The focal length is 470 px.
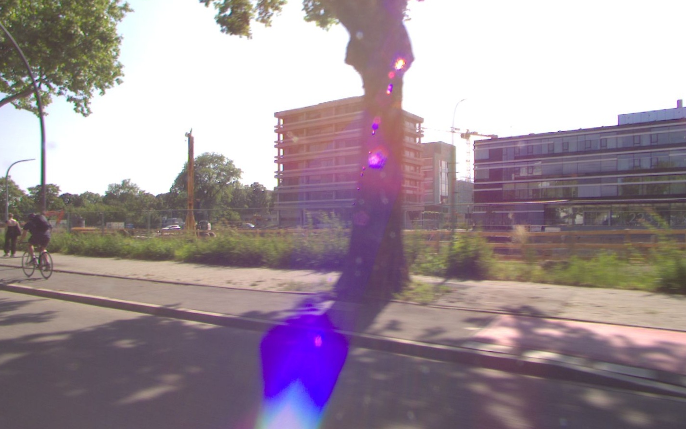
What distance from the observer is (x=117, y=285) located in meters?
11.0

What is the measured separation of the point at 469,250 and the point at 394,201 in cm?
393

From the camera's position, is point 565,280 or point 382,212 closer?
point 382,212

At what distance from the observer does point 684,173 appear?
242 ft

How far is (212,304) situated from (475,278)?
606 cm

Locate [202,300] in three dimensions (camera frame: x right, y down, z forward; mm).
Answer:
(-2659, 1568, 8975)

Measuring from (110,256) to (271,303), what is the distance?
13.3 meters

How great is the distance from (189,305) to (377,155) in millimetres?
4299

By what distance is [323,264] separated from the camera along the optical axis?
13.3 metres

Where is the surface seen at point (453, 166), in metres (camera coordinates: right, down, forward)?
(2.94, -1.24, 12.61)

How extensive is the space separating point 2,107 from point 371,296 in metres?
27.7

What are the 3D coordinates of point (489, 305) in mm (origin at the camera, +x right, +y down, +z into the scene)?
(2398, 1433, 7747)

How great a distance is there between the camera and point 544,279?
1062cm

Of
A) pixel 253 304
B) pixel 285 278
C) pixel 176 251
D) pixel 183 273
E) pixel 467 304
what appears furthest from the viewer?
pixel 176 251

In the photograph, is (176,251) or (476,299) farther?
(176,251)

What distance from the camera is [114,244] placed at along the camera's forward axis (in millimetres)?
19381

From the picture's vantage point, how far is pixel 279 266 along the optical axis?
567 inches

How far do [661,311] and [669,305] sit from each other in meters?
0.73

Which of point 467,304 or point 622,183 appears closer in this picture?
point 467,304

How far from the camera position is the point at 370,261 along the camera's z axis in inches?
347

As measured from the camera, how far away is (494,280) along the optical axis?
35.6 feet

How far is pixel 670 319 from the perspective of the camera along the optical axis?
22.2 feet

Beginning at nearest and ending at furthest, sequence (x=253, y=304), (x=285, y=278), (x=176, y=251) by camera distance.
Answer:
(x=253, y=304) < (x=285, y=278) < (x=176, y=251)
